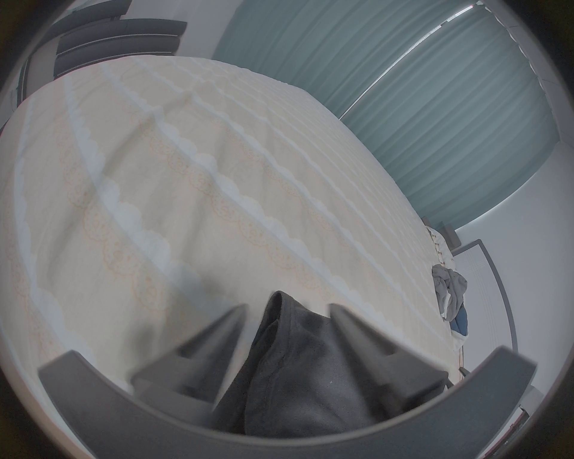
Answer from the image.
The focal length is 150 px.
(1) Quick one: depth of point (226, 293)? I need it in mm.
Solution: about 88 mm
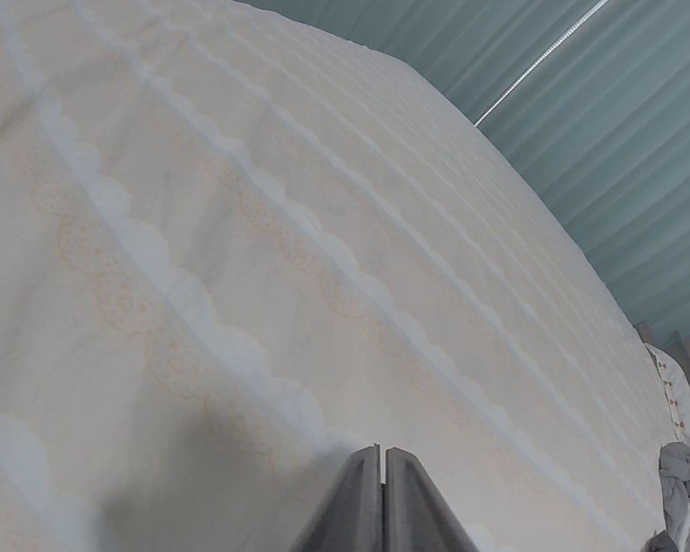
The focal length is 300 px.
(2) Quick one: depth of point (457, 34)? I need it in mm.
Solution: about 1047 mm
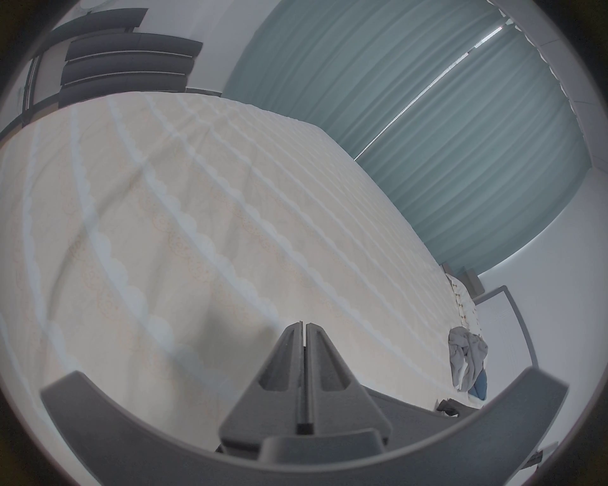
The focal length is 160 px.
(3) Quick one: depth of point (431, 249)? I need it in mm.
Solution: about 1331 mm
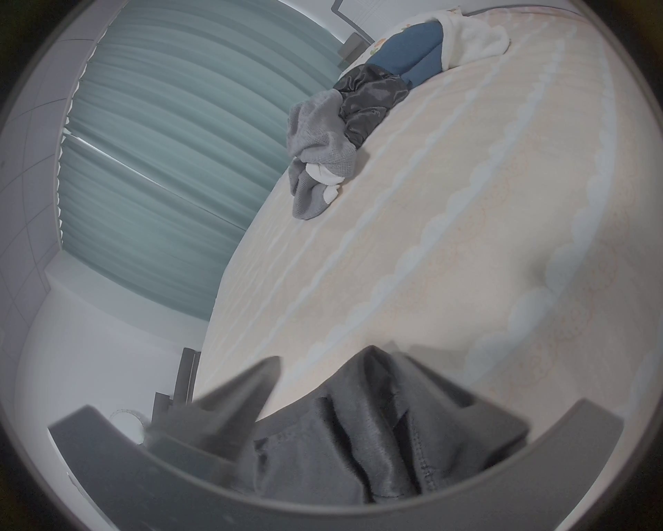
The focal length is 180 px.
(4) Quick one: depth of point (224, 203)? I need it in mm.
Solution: about 1345 mm
